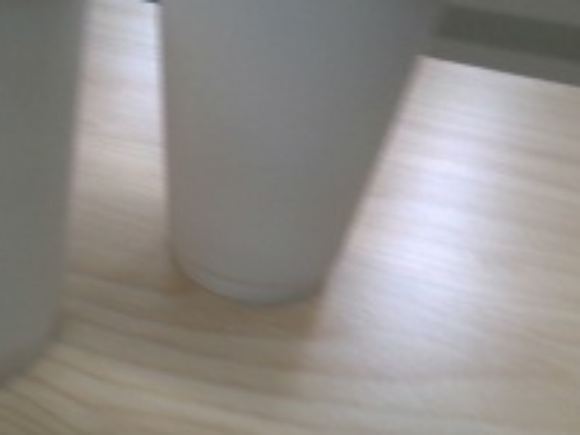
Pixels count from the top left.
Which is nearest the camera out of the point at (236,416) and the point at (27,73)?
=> point at (27,73)
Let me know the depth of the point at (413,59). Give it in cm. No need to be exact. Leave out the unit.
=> 17
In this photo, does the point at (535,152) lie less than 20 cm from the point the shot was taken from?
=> no
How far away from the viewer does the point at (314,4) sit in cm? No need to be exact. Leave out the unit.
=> 15
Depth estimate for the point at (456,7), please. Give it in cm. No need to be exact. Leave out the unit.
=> 155
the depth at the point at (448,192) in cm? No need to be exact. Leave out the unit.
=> 31
